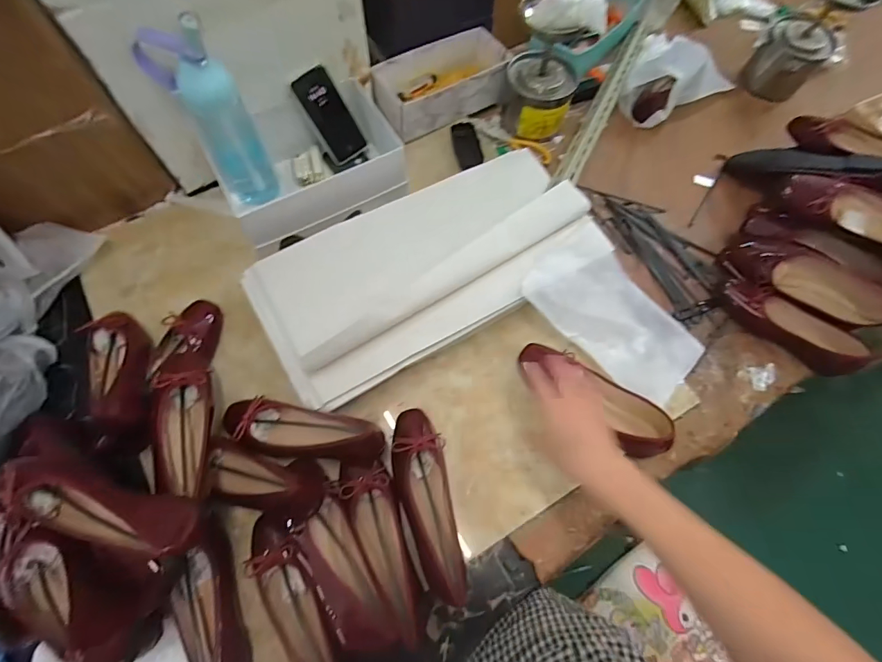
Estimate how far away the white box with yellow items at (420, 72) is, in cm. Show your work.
Edges: (376, 105), (509, 53)
True span ≈ 29.1 cm
Apparent span = sqrt((509 - 376)^2 + (105 - 53)^2) = 143 px
Focal length ≈ 430 px
Depth = focal length * true span / apparent span = 430 * 29.1 / 143 = 87.5 cm
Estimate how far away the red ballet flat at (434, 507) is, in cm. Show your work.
Edges: (411, 408), (449, 604)
True span ≈ 27.7 cm
Apparent span = sqrt((449 - 411)^2 + (604 - 408)^2) = 200 px
Depth = focal length * true span / apparent span = 430 * 27.7 / 200 = 59.6 cm
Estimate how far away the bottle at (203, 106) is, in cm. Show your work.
Edges: (156, 29), (260, 205)
True span ≈ 32.8 cm
Apparent span = sqrt((260 - 156)^2 + (205 - 29)^2) = 204 px
Depth = focal length * true span / apparent span = 430 * 32.8 / 204 = 69.1 cm
